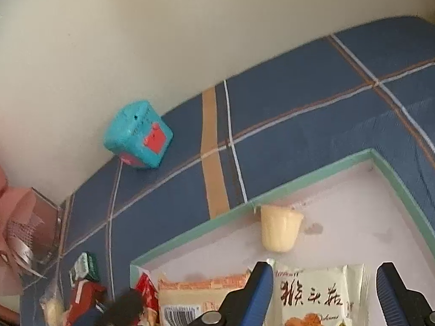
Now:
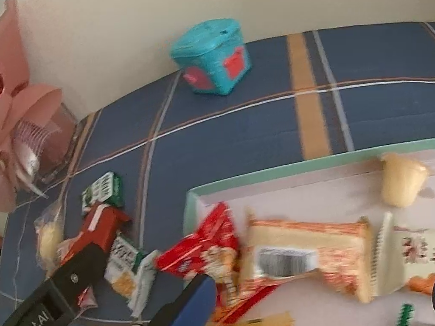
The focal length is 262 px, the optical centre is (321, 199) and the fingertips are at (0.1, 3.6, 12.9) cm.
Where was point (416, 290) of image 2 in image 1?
out of view
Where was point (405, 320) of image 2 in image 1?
out of view
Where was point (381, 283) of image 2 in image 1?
[271, 324]
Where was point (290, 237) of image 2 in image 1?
[184, 296]
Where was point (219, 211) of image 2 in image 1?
[143, 279]
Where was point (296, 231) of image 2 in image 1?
[188, 290]
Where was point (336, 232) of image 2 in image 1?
[218, 287]
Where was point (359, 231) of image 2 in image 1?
[240, 282]
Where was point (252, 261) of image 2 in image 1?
[162, 317]
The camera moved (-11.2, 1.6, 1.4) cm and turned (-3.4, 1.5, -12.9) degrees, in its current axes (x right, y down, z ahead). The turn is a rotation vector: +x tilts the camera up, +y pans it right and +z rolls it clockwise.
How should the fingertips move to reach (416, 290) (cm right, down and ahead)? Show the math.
In image 1: out of view, so can't triangulate
Estimated depth ≈ 17.1 cm
Right of the camera ≈ 6.8 cm
Down from the camera ≈ 6.6 cm
From the fingertips = (right, down, depth) − fingertips = (6.8, 6.6, 17.1) − (0.1, 3.6, 12.9) = (6.7, 3.0, 4.2) cm
Is that point where the fingertips would close? no
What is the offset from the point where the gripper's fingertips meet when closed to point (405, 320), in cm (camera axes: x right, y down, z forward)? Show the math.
In image 1: out of view, so can't triangulate
Estimated depth ≈ 16.7 cm
Right of the camera ≈ 6.1 cm
Down from the camera ≈ 8.8 cm
From the fingertips = (right, down, depth) − fingertips = (6.1, 8.8, 16.7) − (0.1, 3.6, 12.9) = (6.0, 5.2, 3.8) cm
Is that point where the fingertips would close? no
